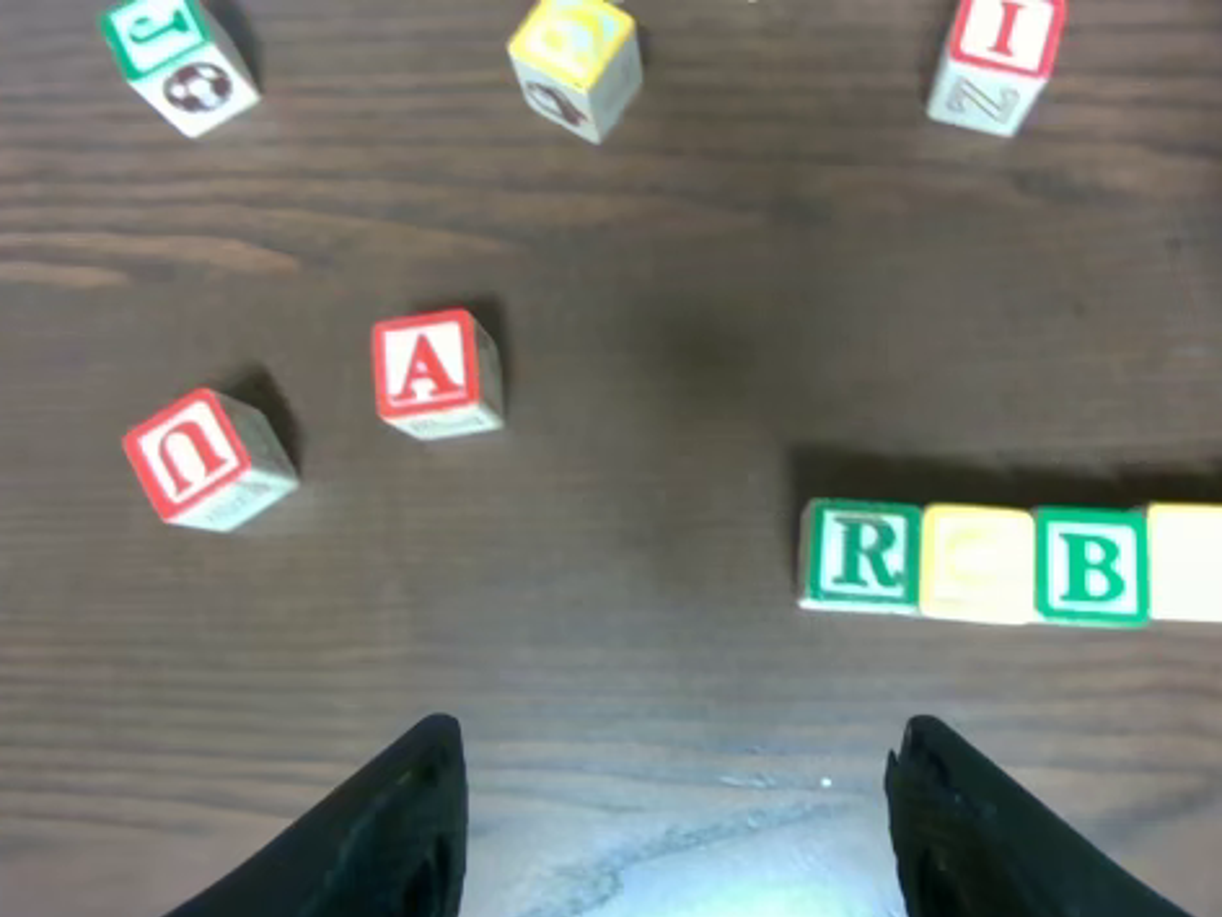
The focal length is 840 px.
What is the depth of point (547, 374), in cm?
27.4
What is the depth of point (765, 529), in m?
0.262
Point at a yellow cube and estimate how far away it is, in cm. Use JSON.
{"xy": [979, 540], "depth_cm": 22.8}
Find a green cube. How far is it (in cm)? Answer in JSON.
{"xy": [1093, 540], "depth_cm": 22.6}
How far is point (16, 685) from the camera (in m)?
0.266
